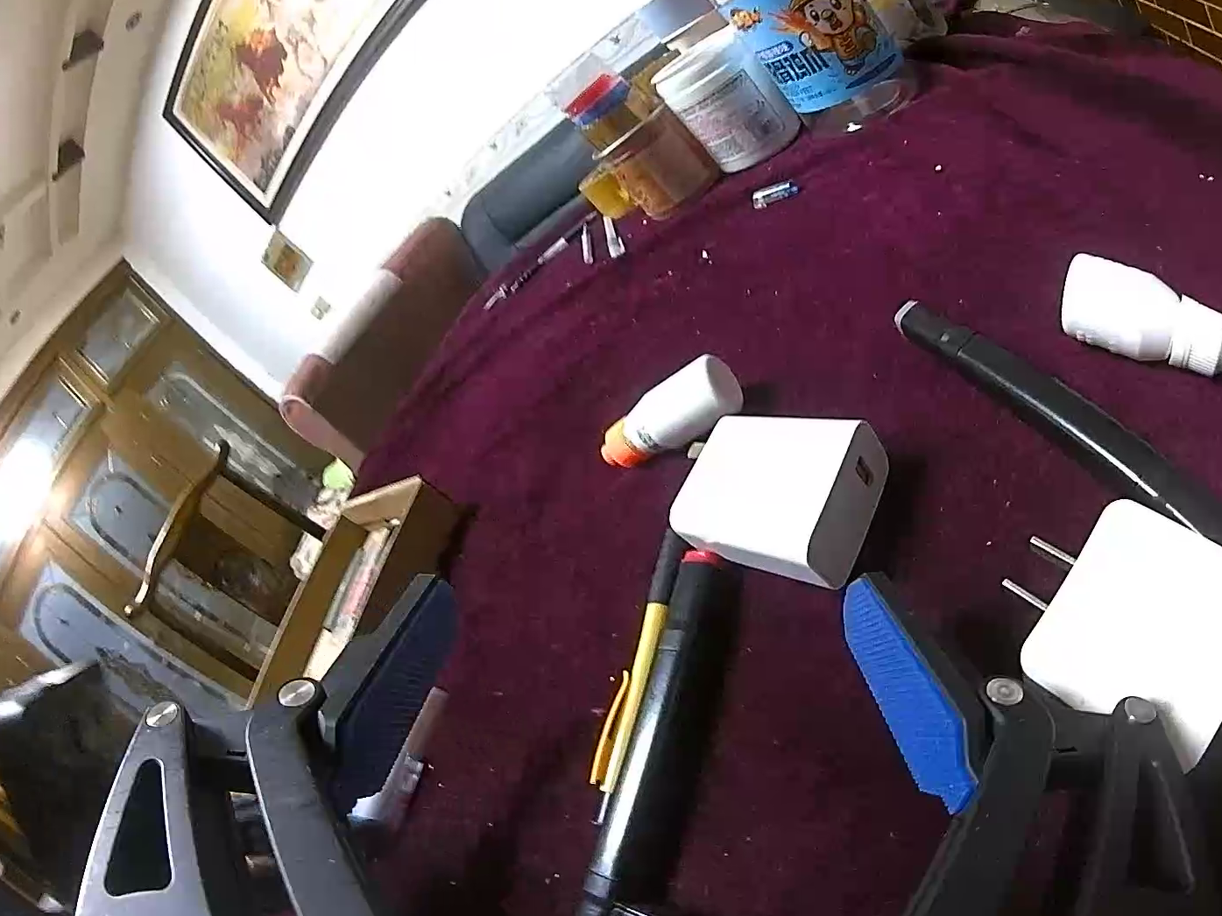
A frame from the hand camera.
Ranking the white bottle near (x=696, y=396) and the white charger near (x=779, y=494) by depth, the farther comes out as the white bottle.
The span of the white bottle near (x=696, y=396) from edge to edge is 0.03 metres.
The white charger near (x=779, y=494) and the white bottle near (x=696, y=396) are 0.07 metres apart.
